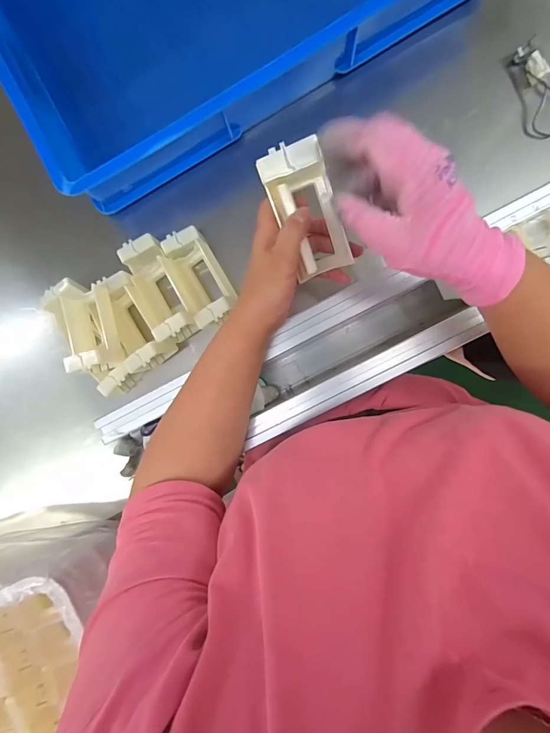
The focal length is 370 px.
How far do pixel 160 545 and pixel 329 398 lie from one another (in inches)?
8.35

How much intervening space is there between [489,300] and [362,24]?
37.6 cm

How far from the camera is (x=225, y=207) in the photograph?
0.55 m

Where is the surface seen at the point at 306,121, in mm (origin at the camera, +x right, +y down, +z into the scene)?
(45, -352, 536)

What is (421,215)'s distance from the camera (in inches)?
9.23

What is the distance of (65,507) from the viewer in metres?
0.61

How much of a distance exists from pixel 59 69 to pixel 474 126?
0.57 meters

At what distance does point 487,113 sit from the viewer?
18.74 inches

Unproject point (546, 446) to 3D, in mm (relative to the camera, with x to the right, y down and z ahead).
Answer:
(157, 46, 215)

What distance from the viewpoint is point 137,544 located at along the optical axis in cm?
26.0

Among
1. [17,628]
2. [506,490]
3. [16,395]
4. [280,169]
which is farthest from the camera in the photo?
[16,395]

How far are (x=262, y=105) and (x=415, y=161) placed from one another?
0.38 metres

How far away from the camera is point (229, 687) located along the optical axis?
16.7cm

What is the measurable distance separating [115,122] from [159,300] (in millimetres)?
276

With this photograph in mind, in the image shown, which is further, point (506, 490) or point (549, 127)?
point (549, 127)

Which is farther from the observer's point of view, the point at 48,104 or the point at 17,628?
the point at 48,104

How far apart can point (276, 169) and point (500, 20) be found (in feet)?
1.55

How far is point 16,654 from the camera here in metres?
0.47

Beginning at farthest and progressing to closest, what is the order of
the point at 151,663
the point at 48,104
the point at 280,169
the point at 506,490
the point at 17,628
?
the point at 48,104 → the point at 17,628 → the point at 280,169 → the point at 506,490 → the point at 151,663

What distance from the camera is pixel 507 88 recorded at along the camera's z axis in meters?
0.49

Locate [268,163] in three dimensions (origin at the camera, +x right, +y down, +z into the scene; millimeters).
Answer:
(-5, -152, 279)

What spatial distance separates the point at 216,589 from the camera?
0.677ft
